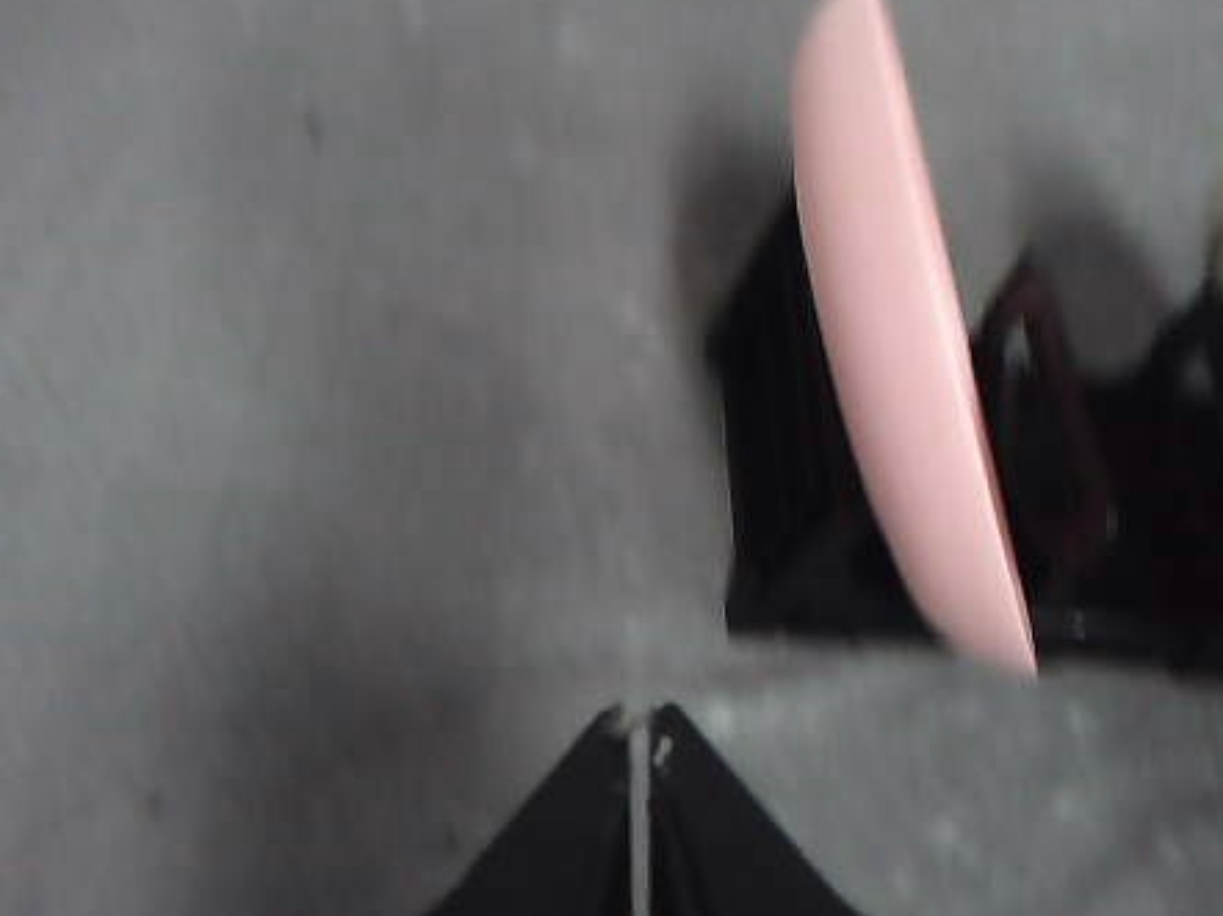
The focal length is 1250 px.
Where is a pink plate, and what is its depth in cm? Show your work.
Pixel: (870, 217)
Edges: (817, 10), (972, 656)
Size in the image = sqrt((972 - 817)**2 + (656 - 10)**2) = 664 px
Actual size ~ 16.4 cm
Depth = focal length * actual size / size in the image = 1250 * 16.4 / 664 = 30.9 cm
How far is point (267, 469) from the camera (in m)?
0.370
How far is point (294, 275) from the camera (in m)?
0.411
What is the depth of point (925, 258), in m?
0.276
